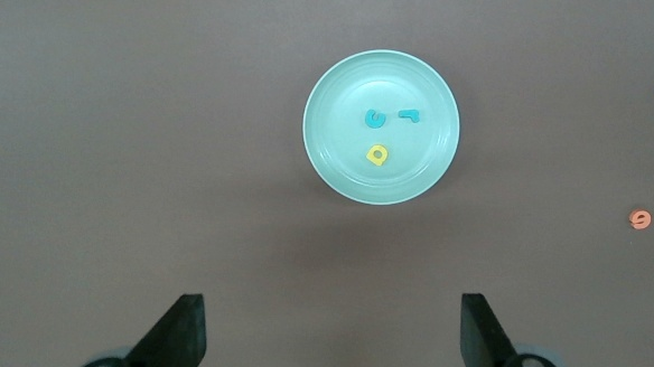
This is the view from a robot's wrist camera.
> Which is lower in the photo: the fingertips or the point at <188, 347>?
the point at <188, 347>
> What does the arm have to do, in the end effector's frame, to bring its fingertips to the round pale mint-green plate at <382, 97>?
right by 3.6 centimeters / up by 8.0 centimeters / forward by 40.8 centimeters
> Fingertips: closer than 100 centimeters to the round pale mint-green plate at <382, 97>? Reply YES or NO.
YES
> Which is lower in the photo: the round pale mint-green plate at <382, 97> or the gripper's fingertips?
the gripper's fingertips
